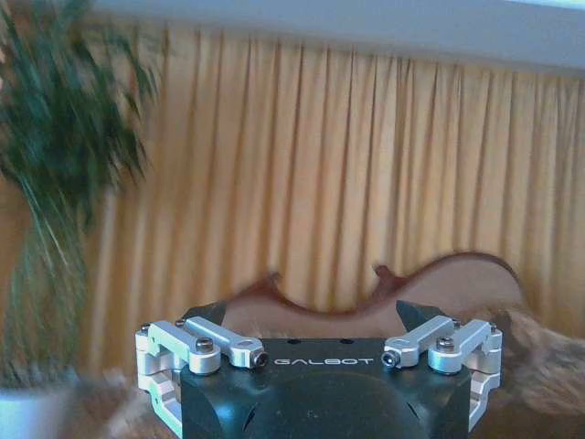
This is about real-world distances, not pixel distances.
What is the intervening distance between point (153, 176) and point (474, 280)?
1.98 meters

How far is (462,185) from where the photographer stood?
2.49 metres

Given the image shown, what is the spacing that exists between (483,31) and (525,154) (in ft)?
3.26

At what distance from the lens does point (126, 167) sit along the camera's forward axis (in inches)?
75.28

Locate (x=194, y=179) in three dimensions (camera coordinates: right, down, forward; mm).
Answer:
(-641, -285, 2326)

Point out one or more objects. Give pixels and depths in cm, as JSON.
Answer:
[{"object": "curtain", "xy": [347, 165], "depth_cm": 239.4}]

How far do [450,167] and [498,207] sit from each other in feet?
1.46

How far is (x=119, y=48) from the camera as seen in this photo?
176.2cm

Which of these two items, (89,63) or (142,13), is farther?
(142,13)

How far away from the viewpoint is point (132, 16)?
2.23 meters

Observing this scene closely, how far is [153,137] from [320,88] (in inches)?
44.83

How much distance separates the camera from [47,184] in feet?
5.08

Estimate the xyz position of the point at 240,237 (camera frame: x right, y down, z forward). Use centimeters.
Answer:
(-34.3, 8.8, 235.3)

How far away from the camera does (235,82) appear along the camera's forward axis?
2353mm

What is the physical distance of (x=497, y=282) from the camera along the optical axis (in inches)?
73.76

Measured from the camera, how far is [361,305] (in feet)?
6.10

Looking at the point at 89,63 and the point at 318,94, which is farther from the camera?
the point at 318,94
